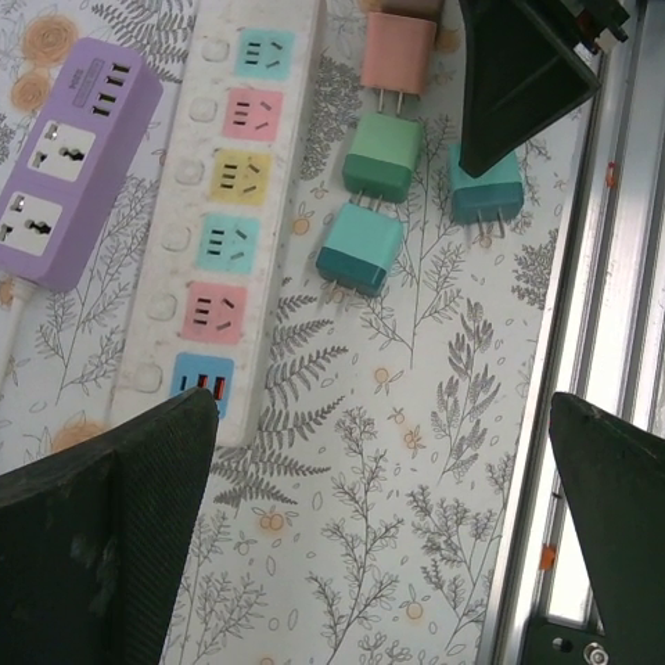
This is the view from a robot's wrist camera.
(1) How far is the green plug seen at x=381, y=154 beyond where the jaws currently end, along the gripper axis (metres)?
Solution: 0.213
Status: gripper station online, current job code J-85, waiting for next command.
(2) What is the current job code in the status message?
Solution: J-85
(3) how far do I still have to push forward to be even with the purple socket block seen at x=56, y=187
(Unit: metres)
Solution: 0.194
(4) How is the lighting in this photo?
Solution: Fairly dim and soft
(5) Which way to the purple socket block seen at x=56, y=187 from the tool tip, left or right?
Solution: left
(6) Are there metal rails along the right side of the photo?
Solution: Yes, there are.
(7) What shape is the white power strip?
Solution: It is a long, narrow rectangular bar.
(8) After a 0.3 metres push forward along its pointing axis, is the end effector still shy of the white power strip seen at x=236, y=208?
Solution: No
